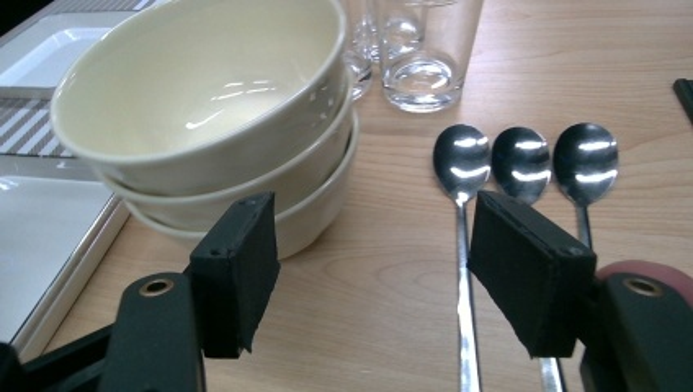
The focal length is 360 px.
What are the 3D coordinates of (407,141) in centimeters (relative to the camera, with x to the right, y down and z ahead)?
(4.5, -3.9, 25.5)

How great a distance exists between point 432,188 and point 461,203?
2.1 centimetres

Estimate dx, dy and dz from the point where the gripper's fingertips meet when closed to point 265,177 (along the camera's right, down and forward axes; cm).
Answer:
(-3.8, -1.3, 1.9)

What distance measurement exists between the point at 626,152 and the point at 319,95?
0.215 m

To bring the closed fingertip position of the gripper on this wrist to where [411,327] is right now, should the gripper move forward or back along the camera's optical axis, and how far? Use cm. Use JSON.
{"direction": "forward", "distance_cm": 6.3}

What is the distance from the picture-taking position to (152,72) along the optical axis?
18.3cm

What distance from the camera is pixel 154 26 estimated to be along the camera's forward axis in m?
0.177

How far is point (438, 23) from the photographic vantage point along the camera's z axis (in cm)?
21.5

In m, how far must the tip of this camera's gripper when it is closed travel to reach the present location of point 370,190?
0.120

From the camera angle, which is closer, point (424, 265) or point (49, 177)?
point (424, 265)

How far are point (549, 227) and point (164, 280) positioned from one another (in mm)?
80

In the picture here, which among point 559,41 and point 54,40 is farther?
point 54,40

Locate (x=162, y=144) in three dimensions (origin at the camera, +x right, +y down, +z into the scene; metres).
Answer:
(-0.094, -0.026, 0.183)

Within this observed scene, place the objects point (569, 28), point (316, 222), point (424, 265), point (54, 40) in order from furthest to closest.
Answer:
point (54, 40) → point (569, 28) → point (424, 265) → point (316, 222)

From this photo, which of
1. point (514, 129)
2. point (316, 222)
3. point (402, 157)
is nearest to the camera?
point (316, 222)

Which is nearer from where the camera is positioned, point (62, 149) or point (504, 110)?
point (504, 110)

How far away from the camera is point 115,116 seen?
16.2 cm

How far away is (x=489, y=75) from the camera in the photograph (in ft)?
0.950

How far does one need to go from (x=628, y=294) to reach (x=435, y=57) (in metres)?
0.206

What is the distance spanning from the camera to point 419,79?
0.250 metres

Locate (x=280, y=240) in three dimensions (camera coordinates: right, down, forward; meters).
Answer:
(-0.030, 0.021, 0.167)

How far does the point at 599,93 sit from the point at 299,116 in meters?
0.253

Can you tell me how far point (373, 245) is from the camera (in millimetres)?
206

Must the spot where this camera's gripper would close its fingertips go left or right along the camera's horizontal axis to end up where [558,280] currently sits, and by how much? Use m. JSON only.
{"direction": "right", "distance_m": 0.032}

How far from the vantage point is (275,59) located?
8.23 inches

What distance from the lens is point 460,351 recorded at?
0.546 feet

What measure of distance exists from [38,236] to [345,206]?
205 mm
